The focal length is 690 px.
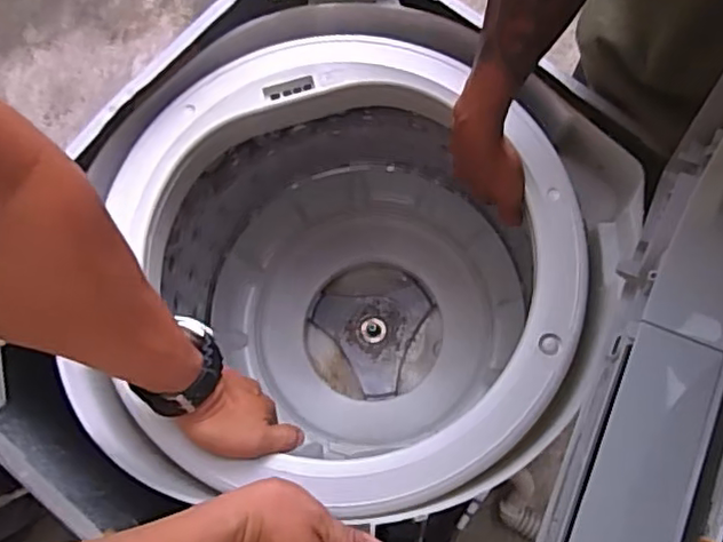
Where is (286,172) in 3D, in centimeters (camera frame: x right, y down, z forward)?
(-10.3, -14.0, 97.8)

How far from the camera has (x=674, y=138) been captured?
54.9 centimetres

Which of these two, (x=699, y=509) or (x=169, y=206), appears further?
(x=169, y=206)

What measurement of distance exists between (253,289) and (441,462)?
510mm

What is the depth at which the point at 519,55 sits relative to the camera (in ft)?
1.65

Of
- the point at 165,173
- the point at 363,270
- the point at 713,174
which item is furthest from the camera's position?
the point at 363,270

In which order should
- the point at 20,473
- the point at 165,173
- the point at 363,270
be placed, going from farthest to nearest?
the point at 363,270 → the point at 165,173 → the point at 20,473

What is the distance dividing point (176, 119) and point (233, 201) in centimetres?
27.5

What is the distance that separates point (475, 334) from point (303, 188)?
1.119ft

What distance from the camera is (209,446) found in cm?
55.5

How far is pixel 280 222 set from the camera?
1.06 meters

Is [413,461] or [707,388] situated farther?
[413,461]

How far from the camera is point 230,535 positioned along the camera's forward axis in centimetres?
48.6

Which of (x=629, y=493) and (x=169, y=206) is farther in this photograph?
(x=169, y=206)

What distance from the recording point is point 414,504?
556 millimetres

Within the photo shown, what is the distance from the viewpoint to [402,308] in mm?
1067

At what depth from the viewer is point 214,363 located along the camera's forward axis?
21.29 inches

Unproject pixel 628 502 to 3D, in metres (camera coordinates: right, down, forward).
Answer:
(0.153, 0.132, 0.383)

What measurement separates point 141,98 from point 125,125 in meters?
0.03

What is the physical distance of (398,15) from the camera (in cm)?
65.9

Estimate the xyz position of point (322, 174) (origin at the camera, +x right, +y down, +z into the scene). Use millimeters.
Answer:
(-55, -140, 1000)

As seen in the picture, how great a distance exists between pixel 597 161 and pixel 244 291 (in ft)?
1.77

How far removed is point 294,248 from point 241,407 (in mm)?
532
